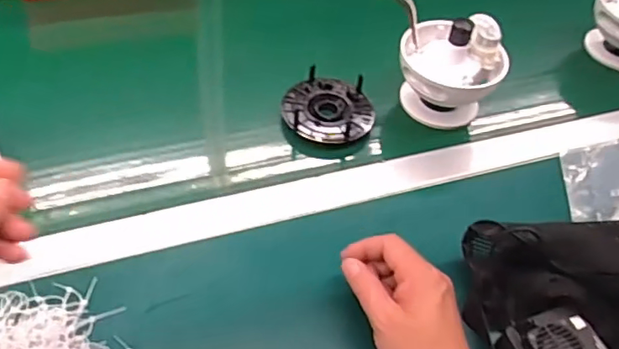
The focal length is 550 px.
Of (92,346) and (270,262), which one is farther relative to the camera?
(270,262)

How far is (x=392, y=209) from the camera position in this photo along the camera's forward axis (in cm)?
53.5

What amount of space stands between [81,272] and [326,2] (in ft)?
2.261

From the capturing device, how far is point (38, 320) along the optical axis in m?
0.443

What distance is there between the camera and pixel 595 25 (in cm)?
71.4

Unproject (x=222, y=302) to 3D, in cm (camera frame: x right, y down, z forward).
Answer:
(-7.4, 10.8, 47.3)

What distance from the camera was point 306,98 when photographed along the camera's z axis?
617mm

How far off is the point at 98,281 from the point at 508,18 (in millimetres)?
634

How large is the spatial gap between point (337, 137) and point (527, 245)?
0.225m

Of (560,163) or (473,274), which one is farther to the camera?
(560,163)

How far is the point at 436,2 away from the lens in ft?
2.829

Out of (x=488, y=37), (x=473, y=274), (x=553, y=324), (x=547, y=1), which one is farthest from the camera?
(x=547, y=1)

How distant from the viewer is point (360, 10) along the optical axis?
0.987 m

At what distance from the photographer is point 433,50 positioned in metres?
0.595

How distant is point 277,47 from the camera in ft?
3.465

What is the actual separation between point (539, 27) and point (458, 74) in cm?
25.2

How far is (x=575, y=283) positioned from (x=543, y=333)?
0.050 m

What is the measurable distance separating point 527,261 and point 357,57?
652 millimetres

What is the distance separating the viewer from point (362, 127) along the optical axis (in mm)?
595

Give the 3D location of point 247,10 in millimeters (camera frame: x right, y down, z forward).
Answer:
(-115, -304, 1018)

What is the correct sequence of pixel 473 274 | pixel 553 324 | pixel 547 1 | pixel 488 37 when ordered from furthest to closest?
pixel 547 1
pixel 488 37
pixel 473 274
pixel 553 324

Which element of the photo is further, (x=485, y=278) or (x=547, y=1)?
(x=547, y=1)

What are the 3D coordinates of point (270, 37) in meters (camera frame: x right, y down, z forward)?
(-0.073, -0.261, 1.045)
